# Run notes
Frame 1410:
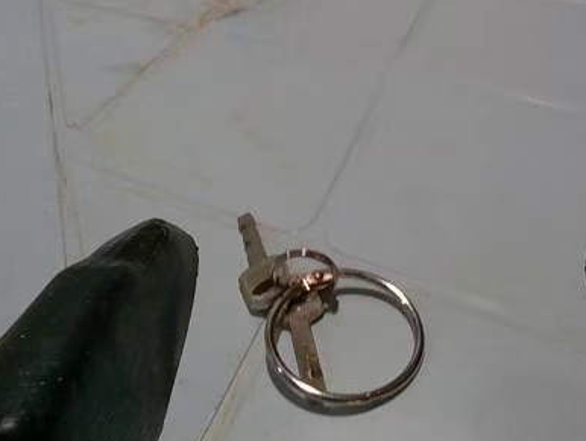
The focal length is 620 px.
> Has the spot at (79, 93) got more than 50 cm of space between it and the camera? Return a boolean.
false
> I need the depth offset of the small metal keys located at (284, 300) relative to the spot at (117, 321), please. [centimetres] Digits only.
10.4
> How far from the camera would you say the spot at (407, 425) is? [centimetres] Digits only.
14.6
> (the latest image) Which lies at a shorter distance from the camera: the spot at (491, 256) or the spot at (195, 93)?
spot at (491, 256)
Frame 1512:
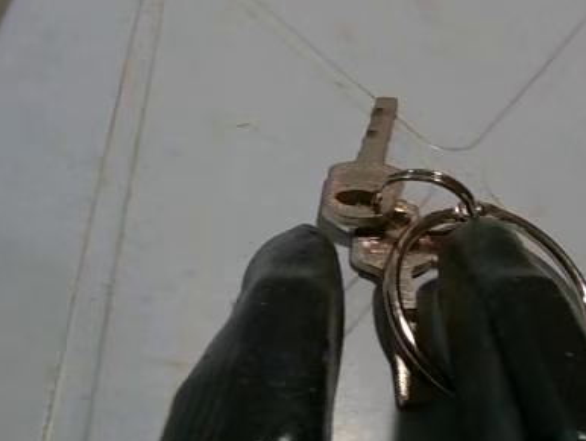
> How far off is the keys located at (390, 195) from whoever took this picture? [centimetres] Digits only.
12.1
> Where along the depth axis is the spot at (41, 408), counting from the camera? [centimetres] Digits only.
9.2
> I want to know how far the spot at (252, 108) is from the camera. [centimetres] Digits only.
13.3
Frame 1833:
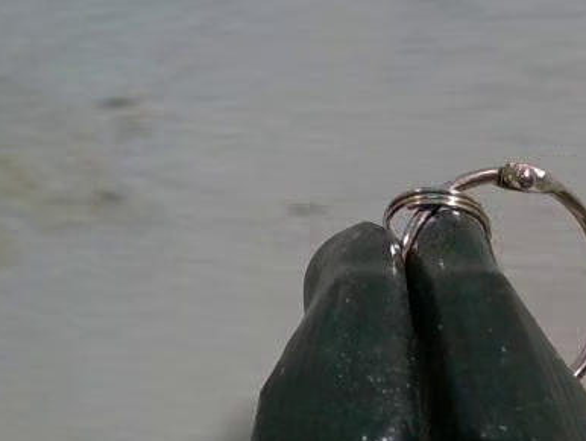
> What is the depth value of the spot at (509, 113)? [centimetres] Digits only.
13.2
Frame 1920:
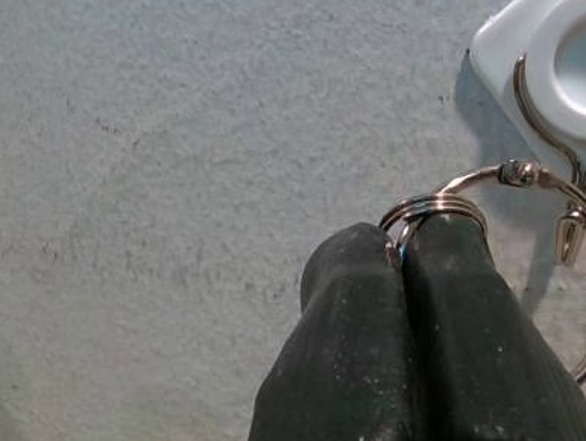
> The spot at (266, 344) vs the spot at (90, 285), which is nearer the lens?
spot at (266, 344)
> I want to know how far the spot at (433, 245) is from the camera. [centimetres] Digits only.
10.9
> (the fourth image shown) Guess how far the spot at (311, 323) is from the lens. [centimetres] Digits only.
6.8
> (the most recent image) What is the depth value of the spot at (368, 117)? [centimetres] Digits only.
13.1
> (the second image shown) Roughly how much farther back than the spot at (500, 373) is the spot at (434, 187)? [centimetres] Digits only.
6.7
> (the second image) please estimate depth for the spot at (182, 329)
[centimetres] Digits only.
10.1
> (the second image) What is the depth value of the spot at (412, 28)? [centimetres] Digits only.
15.9
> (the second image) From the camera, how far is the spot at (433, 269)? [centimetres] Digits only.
10.9
